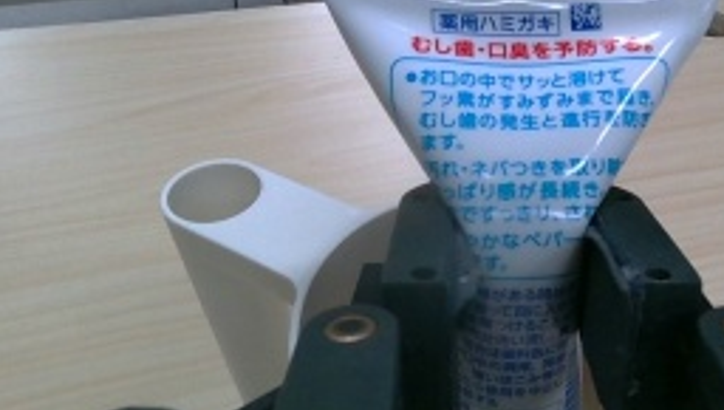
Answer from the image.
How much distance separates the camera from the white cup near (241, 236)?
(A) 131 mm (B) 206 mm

A

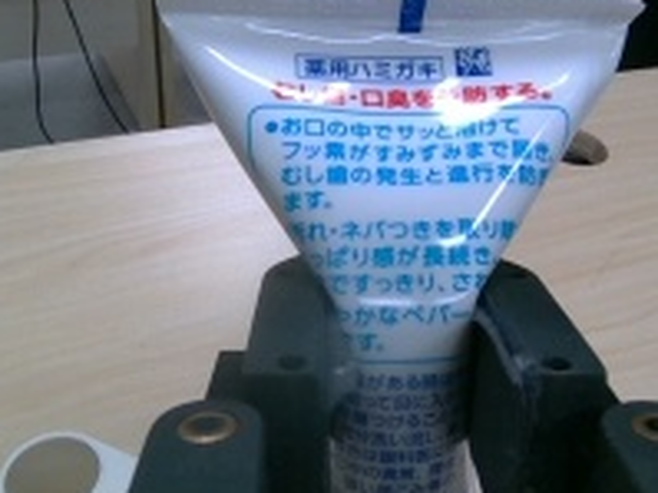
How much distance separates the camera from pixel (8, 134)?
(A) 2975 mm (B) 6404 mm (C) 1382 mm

C

